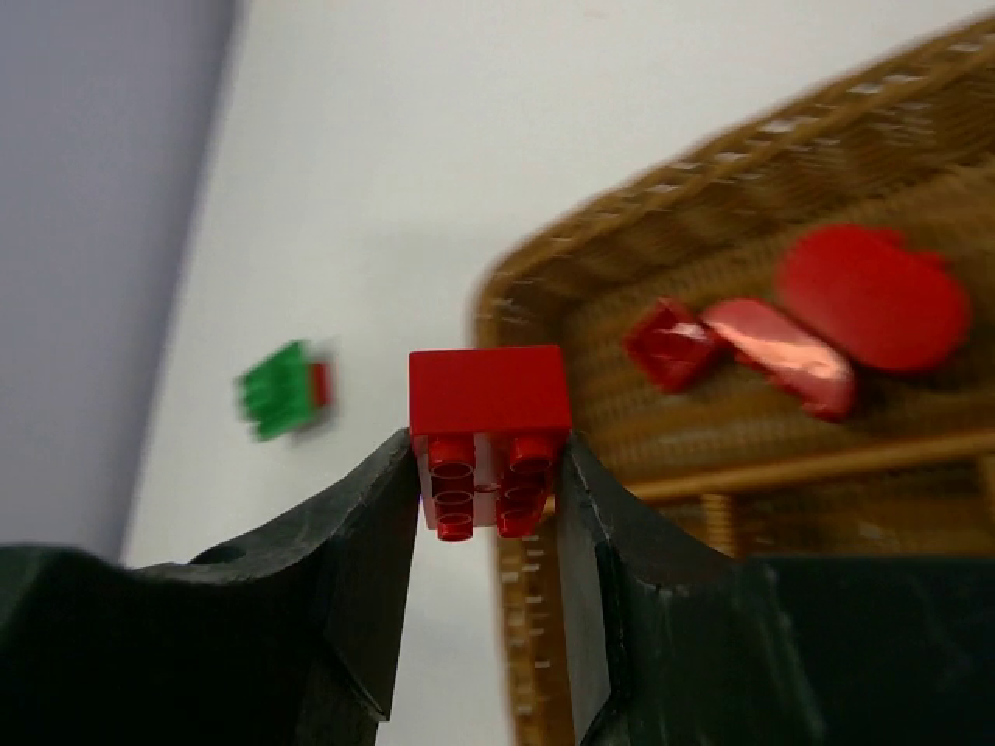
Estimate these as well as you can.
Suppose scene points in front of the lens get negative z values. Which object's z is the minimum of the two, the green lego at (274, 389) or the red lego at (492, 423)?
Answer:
the green lego
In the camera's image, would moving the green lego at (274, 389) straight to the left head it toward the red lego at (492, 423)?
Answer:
no
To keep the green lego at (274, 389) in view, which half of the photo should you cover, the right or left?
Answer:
right
